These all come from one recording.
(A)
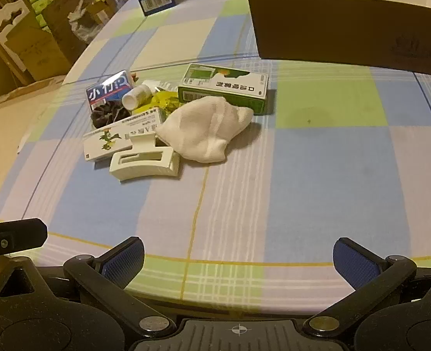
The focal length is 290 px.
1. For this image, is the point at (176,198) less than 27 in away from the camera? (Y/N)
Y
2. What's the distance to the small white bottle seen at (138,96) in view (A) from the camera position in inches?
Roughly 16.0 in from the viewpoint.
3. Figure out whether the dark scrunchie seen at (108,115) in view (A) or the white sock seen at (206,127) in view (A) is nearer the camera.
The white sock is closest.
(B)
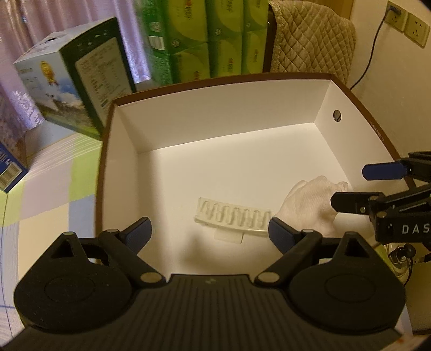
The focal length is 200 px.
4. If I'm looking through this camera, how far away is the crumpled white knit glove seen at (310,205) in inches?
Estimated at 9.0 in.
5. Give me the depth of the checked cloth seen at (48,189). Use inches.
Looks like 11.4 in.
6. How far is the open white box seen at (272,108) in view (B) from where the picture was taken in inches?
The open white box seen at (272,108) in view (B) sits about 12.0 in away.
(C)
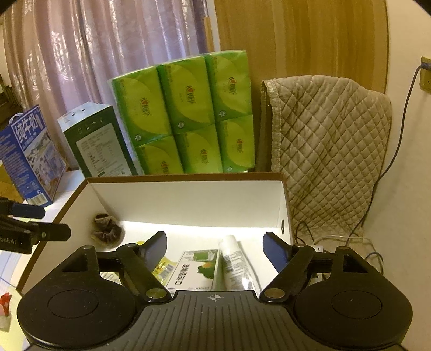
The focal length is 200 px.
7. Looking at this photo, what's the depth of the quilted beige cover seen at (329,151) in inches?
19.0 in or so.
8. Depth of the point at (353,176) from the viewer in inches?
I'd say 20.3 in.
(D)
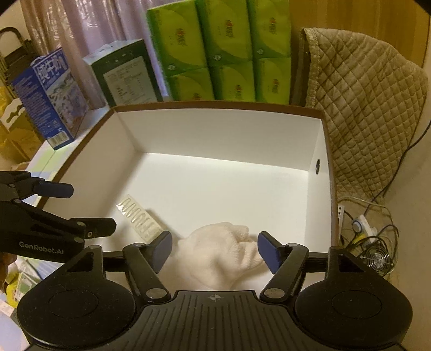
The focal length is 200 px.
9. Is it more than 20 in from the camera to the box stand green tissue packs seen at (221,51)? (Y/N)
N
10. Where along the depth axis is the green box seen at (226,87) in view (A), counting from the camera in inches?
The camera is 14.4 in from the green box seen at (226,87) in view (A).
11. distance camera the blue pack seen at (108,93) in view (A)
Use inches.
17.3 in or so.
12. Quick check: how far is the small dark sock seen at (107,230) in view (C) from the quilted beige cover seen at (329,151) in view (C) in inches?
I get 22.2 in.
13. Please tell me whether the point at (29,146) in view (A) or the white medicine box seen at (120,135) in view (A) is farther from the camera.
It would be the point at (29,146) in view (A).
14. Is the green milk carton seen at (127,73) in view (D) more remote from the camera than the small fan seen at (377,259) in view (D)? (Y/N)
N
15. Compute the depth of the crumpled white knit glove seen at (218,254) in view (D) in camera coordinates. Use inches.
I'd say 8.4 in.
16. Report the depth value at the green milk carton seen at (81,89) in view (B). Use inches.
Roughly 9.8 in from the viewpoint.
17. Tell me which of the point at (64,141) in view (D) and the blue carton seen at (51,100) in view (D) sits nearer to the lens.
The blue carton seen at (51,100) in view (D), by the look of it.
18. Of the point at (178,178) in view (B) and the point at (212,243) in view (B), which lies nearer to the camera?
the point at (212,243) in view (B)
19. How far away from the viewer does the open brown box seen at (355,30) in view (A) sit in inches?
13.6 in.
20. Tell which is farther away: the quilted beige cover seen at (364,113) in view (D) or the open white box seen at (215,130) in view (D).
The quilted beige cover is deeper.
